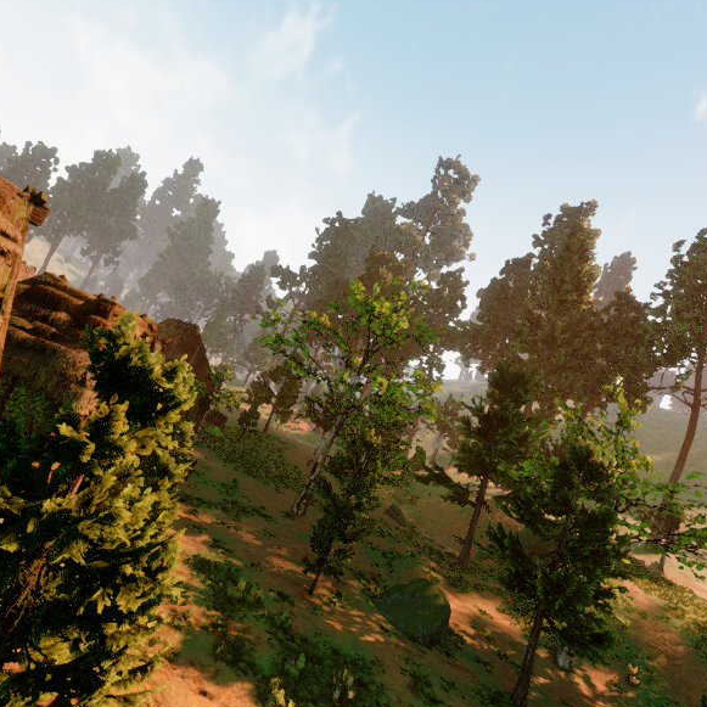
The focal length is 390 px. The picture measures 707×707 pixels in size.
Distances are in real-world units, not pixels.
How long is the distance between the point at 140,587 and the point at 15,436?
207 centimetres

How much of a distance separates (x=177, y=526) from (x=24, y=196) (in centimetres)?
1191

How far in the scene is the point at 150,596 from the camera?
3744 millimetres

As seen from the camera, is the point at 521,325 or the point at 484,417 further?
the point at 521,325

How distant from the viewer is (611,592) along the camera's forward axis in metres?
11.8

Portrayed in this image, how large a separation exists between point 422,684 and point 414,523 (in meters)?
21.9

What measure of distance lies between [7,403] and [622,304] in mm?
49189

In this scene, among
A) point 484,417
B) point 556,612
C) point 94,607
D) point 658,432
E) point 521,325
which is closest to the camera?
point 94,607

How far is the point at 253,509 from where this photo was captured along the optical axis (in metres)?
20.0

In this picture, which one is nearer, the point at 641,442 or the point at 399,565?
the point at 399,565

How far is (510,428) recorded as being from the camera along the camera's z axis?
25.6 metres

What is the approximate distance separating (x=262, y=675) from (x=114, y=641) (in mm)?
7756

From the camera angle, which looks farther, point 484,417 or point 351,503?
point 484,417

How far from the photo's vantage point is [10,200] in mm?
9262

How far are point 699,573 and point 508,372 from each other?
23813 mm

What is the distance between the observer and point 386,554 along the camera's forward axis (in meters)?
20.3

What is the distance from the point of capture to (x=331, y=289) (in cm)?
6471

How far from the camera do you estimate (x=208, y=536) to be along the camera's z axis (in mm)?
15320

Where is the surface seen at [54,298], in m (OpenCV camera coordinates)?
(-10.64, -1.96, 13.49)

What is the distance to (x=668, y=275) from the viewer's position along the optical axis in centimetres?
3809

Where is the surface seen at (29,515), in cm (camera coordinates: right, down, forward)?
(-265, 132, 315)

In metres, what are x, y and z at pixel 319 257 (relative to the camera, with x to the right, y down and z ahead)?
(-5.93, -16.64, 66.49)

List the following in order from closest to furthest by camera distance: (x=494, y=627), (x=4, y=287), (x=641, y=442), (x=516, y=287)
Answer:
(x=4, y=287)
(x=494, y=627)
(x=516, y=287)
(x=641, y=442)
